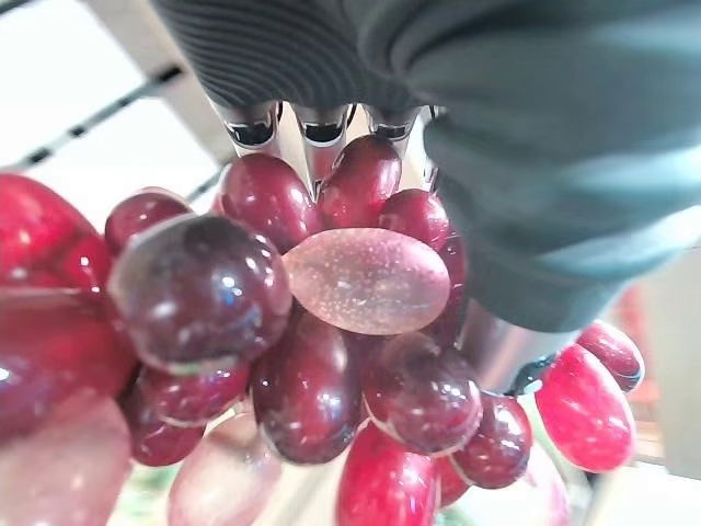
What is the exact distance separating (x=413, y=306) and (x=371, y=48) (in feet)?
0.156

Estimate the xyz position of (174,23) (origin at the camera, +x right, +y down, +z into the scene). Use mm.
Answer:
(-31, -44, 58)

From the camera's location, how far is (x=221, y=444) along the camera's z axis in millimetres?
90

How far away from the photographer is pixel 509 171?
46mm

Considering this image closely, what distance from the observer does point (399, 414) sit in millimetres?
68

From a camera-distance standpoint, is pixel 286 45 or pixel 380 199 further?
pixel 380 199

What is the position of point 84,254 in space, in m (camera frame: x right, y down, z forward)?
(-0.054, -0.006, 0.068)

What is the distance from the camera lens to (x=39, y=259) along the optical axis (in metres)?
0.062

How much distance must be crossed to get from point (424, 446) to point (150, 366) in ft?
0.179

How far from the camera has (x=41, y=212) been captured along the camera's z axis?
0.065 metres

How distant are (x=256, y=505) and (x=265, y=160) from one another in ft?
0.313

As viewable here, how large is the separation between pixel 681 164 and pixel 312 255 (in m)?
0.061

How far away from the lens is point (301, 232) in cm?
8.9

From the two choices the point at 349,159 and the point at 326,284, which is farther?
the point at 349,159

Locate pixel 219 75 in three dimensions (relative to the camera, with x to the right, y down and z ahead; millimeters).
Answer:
(-29, -43, 71)

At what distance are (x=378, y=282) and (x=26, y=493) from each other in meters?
0.068

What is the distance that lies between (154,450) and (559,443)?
3.95 inches

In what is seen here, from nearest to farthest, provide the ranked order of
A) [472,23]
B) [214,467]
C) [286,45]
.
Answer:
[472,23]
[286,45]
[214,467]

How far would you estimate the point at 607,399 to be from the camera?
8.8 centimetres

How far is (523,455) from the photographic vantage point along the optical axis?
0.082 meters

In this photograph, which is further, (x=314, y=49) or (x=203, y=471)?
(x=203, y=471)

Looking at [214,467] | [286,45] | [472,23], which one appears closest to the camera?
[472,23]

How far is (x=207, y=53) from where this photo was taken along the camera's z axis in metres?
0.064
